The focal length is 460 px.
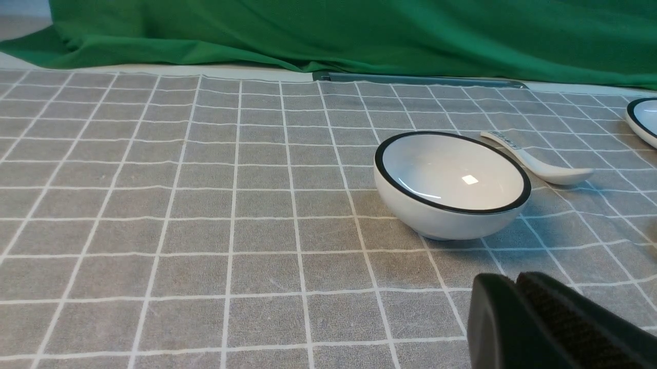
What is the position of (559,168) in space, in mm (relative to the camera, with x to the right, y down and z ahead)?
(210, -20, 428)

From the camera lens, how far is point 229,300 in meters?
0.29

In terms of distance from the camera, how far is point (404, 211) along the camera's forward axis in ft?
1.05

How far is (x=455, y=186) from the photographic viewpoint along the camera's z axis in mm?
374

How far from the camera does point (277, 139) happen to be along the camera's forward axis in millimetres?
457

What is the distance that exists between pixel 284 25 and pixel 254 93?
107 millimetres

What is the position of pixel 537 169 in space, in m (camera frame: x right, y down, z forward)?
(0.193, -0.020, 0.436)

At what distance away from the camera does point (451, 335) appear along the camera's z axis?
0.28m

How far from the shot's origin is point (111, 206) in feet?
1.16

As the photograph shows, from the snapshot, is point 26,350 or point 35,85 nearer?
point 26,350

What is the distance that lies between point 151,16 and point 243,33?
0.11 meters

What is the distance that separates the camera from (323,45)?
23.55 inches

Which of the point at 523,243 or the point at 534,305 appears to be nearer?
the point at 534,305

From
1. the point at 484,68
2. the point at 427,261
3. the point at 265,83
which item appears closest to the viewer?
the point at 427,261

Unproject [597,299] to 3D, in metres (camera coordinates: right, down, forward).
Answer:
(0.183, 0.075, 0.320)

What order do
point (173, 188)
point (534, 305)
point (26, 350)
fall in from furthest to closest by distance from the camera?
point (173, 188) > point (26, 350) > point (534, 305)

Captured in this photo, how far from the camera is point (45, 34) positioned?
23.28 inches

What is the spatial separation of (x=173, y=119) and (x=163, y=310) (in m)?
0.25

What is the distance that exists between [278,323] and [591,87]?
23.21 inches

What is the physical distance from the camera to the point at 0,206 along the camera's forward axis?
0.34 metres

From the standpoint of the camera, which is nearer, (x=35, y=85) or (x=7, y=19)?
(x=35, y=85)

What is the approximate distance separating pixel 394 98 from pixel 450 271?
0.29 metres

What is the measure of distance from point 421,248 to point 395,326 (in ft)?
0.26
